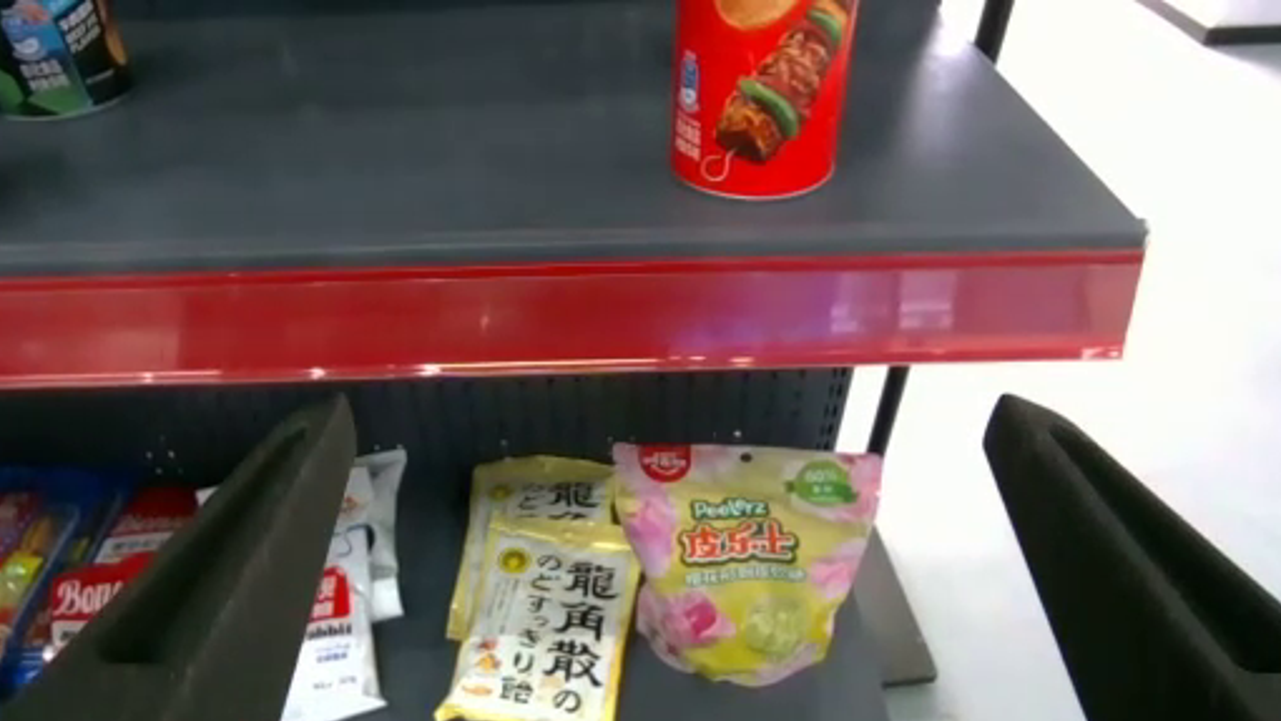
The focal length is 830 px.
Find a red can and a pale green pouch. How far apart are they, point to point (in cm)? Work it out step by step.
Red can: pixel (759, 94), depth ≈ 28.2 cm
Pale green pouch: pixel (769, 566), depth ≈ 57.5 cm
Difference in the image plane ≈ 21.3 cm
Depth difference = 57.5 − 28.2 = 29.3 cm
Total distance = √(difference in the image plane² + depth difference²) = √(21.3² + 29.3²) = 36.2 cm
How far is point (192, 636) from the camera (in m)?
0.08
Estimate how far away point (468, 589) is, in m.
0.68
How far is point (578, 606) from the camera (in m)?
0.67
